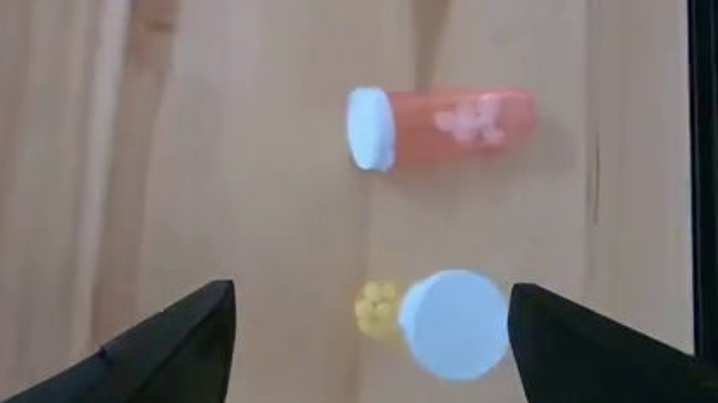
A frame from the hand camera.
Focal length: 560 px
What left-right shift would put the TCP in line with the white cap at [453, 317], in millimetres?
17 millimetres right
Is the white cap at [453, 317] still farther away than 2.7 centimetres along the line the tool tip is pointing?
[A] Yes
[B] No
B
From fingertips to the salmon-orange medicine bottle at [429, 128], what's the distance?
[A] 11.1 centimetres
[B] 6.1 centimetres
A
